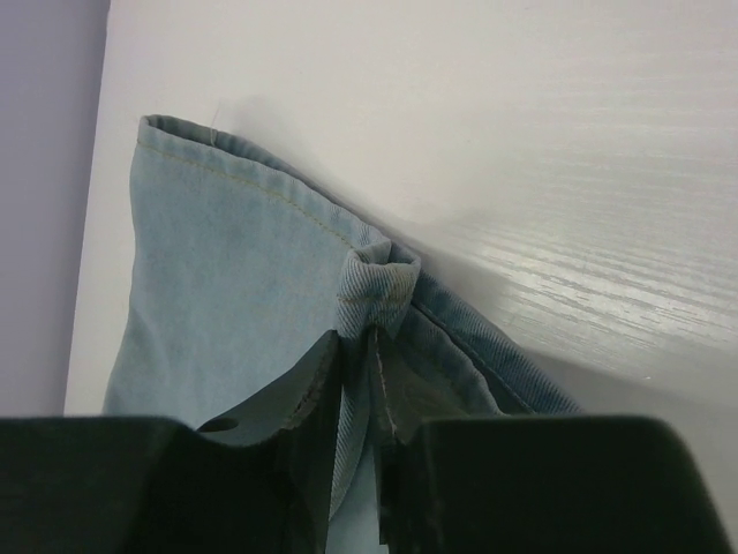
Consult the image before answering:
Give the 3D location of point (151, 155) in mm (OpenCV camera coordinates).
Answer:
(-110, -63, 227)

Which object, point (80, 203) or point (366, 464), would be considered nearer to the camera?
point (366, 464)

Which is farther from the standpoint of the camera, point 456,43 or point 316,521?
point 456,43

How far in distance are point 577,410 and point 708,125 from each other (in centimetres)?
7.9

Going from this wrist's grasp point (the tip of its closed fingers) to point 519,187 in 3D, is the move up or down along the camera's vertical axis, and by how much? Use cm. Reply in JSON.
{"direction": "up", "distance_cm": 4.8}

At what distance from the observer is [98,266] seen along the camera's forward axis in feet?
1.533

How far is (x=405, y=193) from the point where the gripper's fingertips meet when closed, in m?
0.062

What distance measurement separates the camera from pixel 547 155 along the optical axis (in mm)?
138

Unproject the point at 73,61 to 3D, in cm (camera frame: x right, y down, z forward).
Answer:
(-31.2, -22.9, 47.1)

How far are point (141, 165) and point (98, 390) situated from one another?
1.026 ft

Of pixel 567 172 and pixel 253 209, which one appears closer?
pixel 567 172

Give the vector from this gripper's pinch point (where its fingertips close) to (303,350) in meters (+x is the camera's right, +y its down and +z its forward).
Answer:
(-0.023, 0.010, 0.041)

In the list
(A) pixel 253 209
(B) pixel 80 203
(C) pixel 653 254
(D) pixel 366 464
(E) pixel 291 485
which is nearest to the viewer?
(E) pixel 291 485

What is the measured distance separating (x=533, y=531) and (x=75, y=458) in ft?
0.105

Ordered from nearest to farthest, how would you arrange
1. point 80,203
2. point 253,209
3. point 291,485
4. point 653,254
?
point 291,485
point 653,254
point 253,209
point 80,203

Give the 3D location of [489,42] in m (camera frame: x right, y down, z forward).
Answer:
(0.040, -0.081, 0.154)

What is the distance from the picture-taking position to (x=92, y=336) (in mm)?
467

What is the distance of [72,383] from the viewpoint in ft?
1.700

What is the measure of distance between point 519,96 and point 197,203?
15.6cm

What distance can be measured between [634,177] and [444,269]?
6.5 centimetres

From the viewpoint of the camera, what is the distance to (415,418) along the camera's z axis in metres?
0.077

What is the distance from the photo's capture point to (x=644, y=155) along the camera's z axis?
4.68 inches

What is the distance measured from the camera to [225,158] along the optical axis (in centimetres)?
21.0

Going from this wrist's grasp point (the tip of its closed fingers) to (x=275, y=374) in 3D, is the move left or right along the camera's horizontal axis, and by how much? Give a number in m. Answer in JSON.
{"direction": "left", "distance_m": 0.038}

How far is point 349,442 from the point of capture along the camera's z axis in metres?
0.144

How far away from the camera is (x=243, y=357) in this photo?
0.218m
